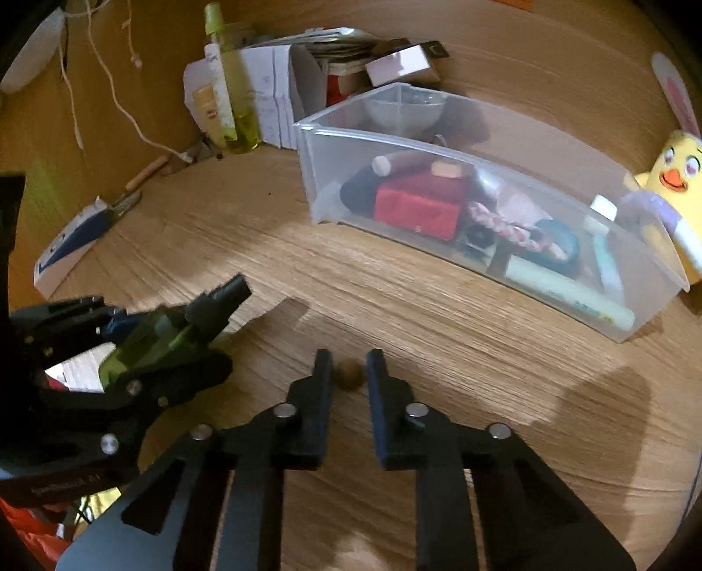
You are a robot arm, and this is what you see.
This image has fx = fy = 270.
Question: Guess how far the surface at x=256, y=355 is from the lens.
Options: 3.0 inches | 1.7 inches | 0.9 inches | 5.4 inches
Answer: 5.4 inches

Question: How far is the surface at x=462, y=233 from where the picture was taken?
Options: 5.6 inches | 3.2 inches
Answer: 5.6 inches

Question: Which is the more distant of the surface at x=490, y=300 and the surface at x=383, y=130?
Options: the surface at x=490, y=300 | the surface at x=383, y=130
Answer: the surface at x=383, y=130

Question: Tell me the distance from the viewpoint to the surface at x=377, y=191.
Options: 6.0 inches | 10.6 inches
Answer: 6.0 inches

